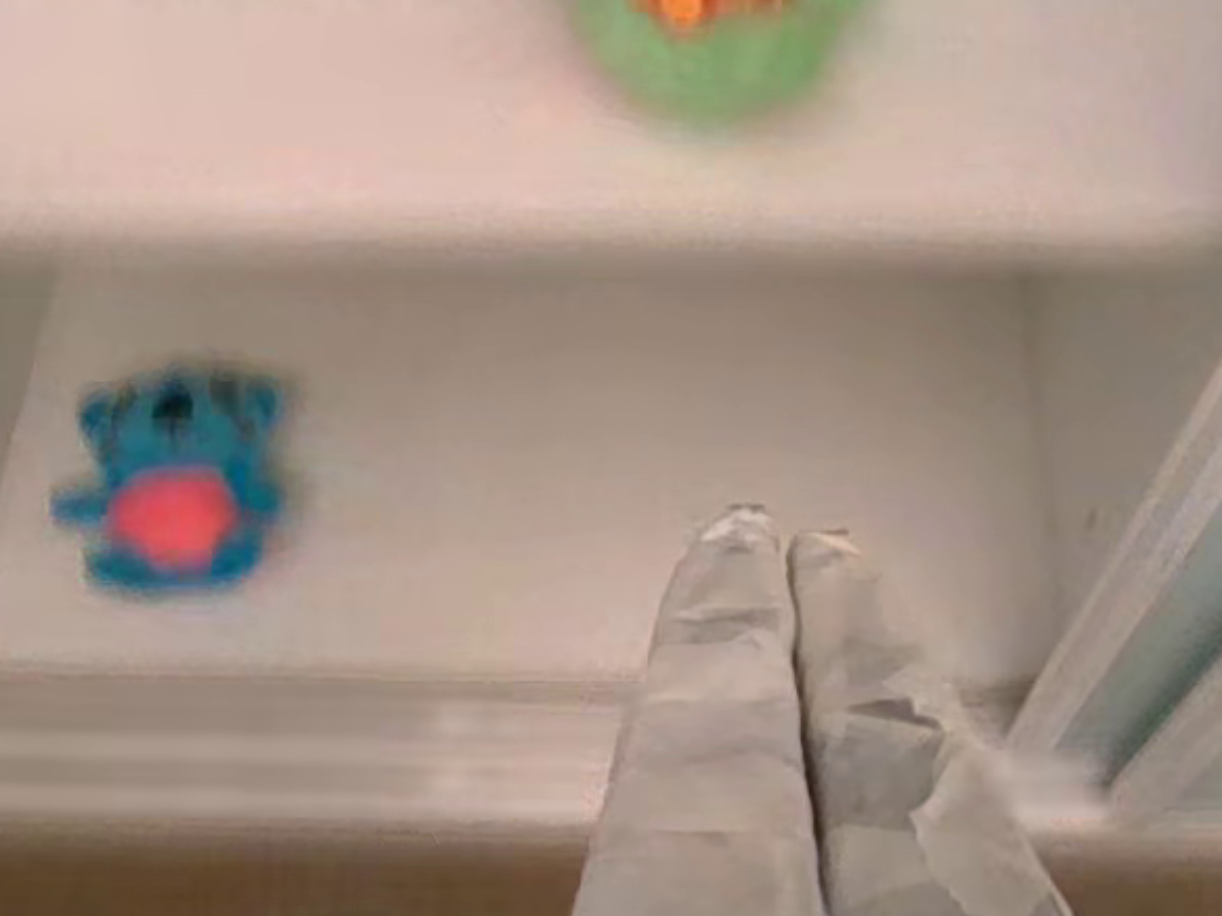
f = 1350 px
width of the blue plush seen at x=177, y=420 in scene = 4.9 in.
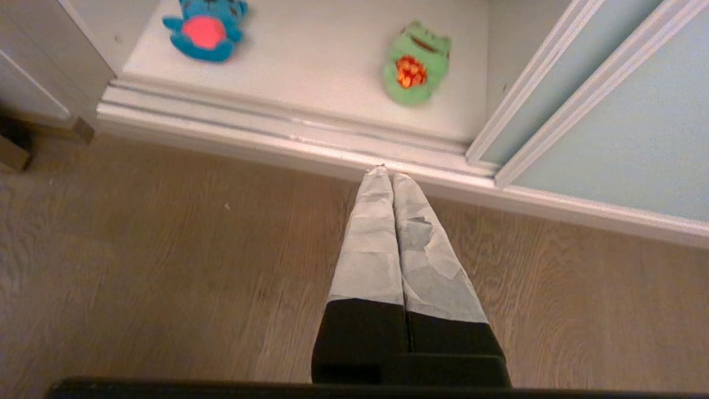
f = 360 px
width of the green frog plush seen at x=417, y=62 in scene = 4.8 in.
